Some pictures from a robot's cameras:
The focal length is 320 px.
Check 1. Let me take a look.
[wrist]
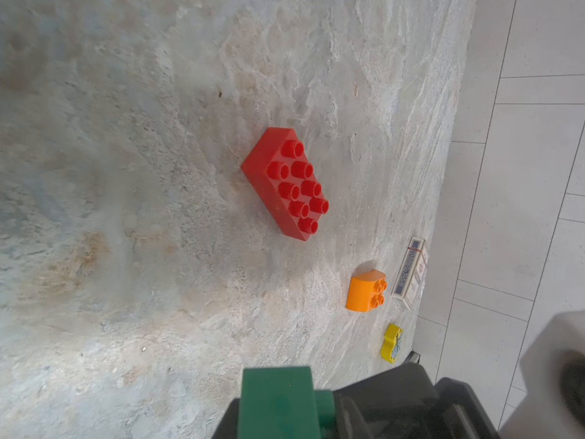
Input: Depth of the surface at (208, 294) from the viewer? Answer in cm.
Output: 17.0
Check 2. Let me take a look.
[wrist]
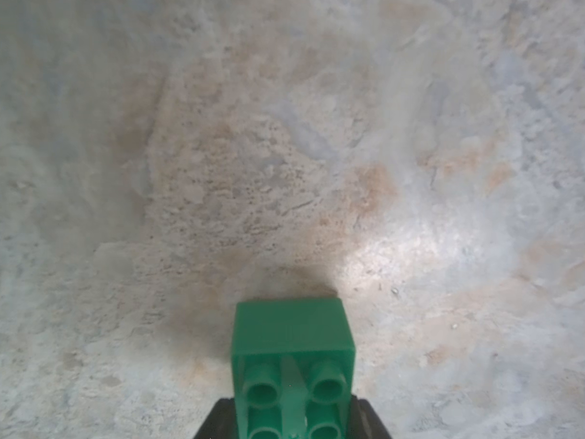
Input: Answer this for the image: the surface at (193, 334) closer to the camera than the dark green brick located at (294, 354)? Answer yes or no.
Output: no
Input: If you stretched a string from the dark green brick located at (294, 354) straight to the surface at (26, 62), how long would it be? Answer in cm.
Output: 8.3
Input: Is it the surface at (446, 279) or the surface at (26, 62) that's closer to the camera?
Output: surface at (26, 62)
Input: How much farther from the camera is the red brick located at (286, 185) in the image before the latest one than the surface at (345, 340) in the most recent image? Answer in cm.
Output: 10.6
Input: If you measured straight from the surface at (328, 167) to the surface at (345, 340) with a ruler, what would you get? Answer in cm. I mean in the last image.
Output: 4.1
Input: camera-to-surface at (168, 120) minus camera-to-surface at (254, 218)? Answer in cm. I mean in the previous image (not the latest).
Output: -5.2
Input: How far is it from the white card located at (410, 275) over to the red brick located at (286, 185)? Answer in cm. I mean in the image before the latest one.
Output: 32.4
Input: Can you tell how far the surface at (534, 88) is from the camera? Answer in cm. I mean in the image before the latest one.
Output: 49.5
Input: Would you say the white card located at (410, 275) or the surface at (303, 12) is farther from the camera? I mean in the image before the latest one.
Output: white card located at (410, 275)
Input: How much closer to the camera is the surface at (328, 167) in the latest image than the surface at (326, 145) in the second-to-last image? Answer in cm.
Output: 14.6
